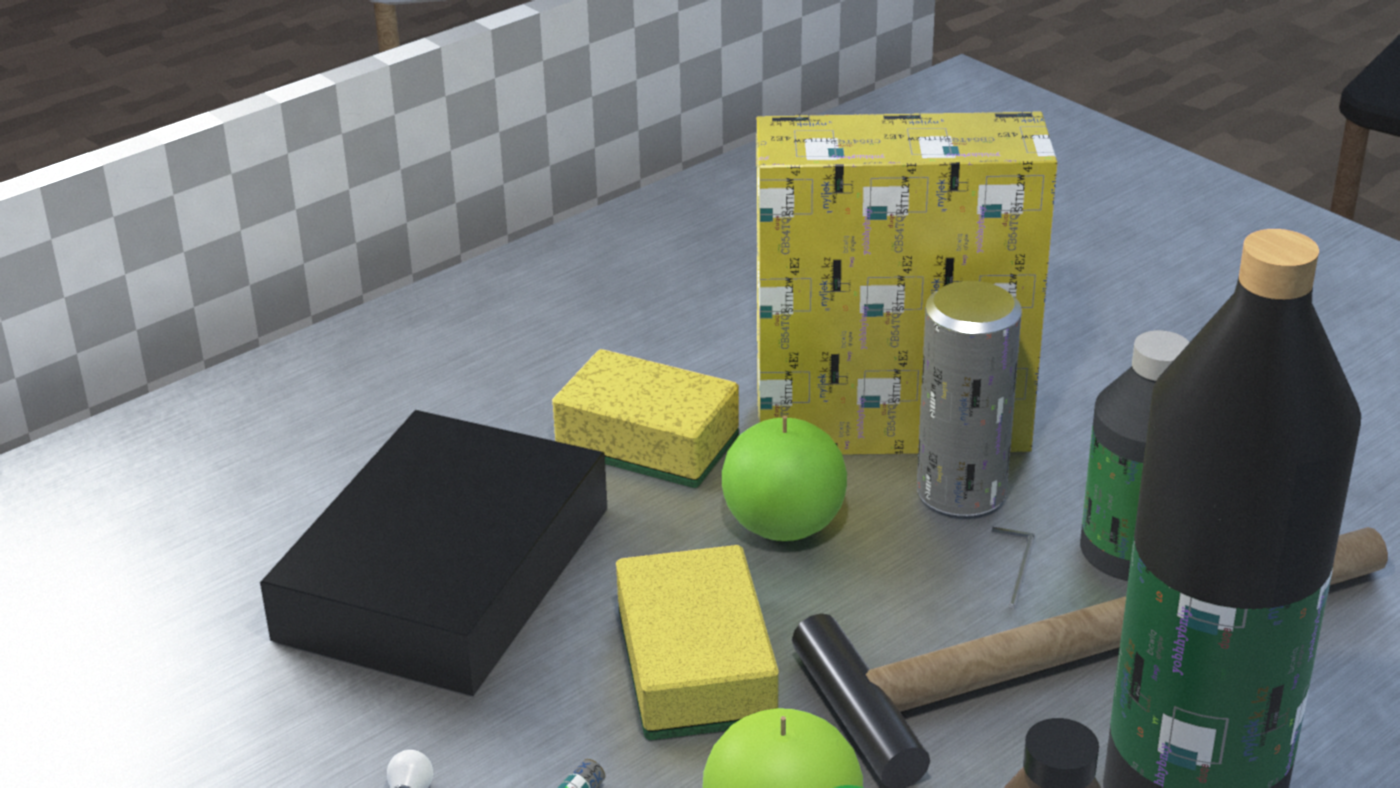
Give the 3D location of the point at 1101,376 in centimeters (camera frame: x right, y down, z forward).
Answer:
(25.8, -1.1, 132.8)

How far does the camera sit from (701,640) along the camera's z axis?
42.00 inches

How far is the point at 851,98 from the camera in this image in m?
1.733

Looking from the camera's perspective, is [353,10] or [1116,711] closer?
[1116,711]

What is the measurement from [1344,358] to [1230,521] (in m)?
0.510

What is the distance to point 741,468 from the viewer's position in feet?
3.813

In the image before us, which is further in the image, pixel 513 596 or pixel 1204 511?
pixel 513 596

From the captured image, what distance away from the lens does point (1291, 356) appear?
2.787 ft

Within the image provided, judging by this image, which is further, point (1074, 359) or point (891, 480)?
point (1074, 359)

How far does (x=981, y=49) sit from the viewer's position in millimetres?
3563

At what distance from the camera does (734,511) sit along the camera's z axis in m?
1.176

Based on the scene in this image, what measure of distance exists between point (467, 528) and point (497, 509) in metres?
0.023

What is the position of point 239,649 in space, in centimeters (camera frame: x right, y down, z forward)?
(-25.0, 13.9, 112.3)

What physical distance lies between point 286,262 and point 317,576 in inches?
14.64

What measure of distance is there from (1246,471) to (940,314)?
309mm

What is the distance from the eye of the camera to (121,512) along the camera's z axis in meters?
1.227

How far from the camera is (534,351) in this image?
4.475ft
